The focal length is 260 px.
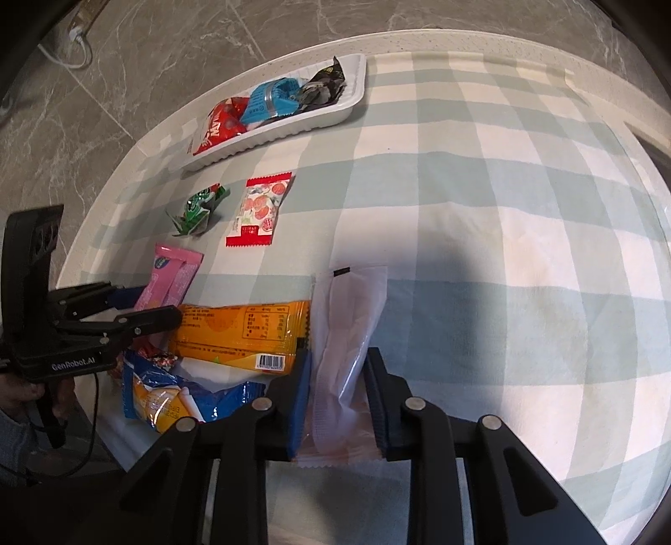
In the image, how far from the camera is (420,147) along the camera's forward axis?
180 millimetres

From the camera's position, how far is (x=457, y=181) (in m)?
0.16

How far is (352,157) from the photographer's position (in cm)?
19.9

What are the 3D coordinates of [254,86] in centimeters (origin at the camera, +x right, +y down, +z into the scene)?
(-14.0, -34.7, 31.9)

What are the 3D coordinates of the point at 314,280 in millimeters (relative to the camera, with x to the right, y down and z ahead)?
(-14, -6, 162)

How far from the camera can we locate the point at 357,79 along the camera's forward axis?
21.0 cm

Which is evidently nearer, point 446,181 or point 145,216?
point 446,181

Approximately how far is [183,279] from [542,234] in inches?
10.80

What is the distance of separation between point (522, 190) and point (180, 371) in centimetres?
29.3

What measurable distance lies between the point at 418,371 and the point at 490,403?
0.04 meters

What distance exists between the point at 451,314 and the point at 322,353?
0.230ft

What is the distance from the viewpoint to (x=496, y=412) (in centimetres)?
10.0

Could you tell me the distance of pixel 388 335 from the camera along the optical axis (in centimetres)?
13.4

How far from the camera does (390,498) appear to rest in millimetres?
98

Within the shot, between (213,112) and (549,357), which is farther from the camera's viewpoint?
(213,112)

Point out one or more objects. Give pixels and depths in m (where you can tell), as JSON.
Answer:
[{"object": "clear white snack packet", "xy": [347, 336]}, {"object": "blue packet", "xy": [167, 394], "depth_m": 0.127}]

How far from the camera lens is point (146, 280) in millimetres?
237

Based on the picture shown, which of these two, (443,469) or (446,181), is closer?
(443,469)
